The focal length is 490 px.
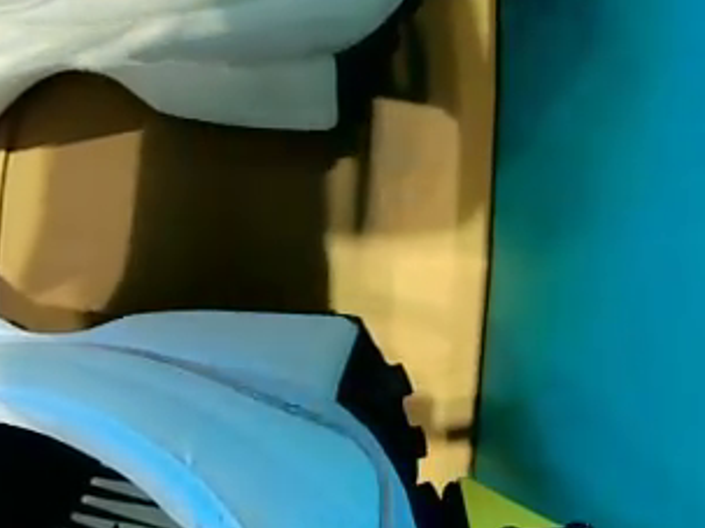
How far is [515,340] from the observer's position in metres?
0.171

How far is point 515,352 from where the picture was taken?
0.170 m

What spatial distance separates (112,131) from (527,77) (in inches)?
6.52

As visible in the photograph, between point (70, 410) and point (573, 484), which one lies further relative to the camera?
point (573, 484)

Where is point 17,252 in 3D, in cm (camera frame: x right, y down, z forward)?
(-14.0, -0.7, 17.0)

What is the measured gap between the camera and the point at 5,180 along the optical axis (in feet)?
0.557

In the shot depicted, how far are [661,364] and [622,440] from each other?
25mm

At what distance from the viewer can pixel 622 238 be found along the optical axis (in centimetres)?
11.6

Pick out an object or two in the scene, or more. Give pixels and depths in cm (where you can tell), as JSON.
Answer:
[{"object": "teal shoebox", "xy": [631, 189], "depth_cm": 11.3}, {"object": "white shoe", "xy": [122, 494]}]

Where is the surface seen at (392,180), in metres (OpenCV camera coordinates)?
(0.015, -0.033, 0.194)

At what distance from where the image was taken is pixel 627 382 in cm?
10.9

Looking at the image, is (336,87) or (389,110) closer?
(336,87)

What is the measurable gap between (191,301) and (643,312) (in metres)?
0.152

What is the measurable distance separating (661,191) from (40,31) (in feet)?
0.529

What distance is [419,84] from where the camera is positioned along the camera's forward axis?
7.73 inches

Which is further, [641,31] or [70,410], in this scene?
[641,31]

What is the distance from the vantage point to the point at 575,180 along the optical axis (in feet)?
0.460

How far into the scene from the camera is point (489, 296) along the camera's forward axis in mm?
196
